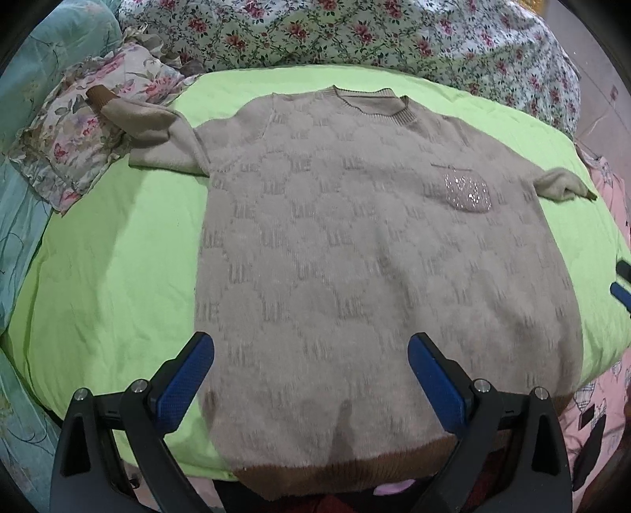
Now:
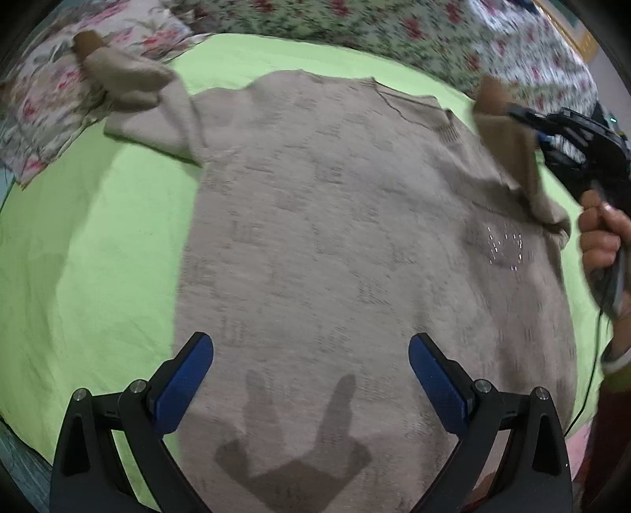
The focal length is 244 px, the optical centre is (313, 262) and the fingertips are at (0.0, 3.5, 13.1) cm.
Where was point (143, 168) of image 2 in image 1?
[167, 184]
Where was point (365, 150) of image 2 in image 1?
[330, 144]
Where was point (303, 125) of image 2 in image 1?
[280, 135]
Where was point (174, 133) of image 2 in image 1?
[186, 157]
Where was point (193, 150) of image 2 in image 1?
[201, 166]
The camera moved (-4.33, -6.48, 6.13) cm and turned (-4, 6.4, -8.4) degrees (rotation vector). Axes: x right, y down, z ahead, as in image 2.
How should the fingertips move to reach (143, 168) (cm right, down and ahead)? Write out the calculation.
Match in image 1: (167, 184)
Lens distortion: too large to triangulate
Depth by eye ≈ 21.4 cm
Right of the camera ≈ -19.4 cm
Down from the camera ≈ -10.9 cm
From the fingertips = (right, down, depth) − fingertips = (-19.4, -10.9, 21.4) − (0.0, 3.5, 13.1) = (-19.4, -14.4, 8.3) cm
Is that point where the fingertips would close? no
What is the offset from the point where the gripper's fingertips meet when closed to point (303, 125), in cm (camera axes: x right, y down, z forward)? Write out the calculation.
Match in image 1: (280, 135)
Lens distortion: large, but it has little effect on this depth
Without the rotation = (280, 135) rotated by (4, -6.4, 8.4) degrees = (271, 104)
Shift in x = 271 − 303 = -32 px
Pixels from centre = 271 − 313 = -42 px
Depth = (focal length × move right − pixels from centre × move ahead) / shift = (244 × (-4.33) − (-42) × 6.13) / (-32) = (-1056.52 − (-257.46)) / (-32) = -799.06 / (-32) = 25.0 cm
Right of the camera ≈ -1.1 cm
Down from the camera ≈ -15.8 cm
From the fingertips = (right, down, depth) − fingertips = (-1.1, -15.8, 25.0) − (0.0, 3.5, 13.1) = (-1.1, -19.3, 11.9) cm
Is that point where the fingertips would close? no
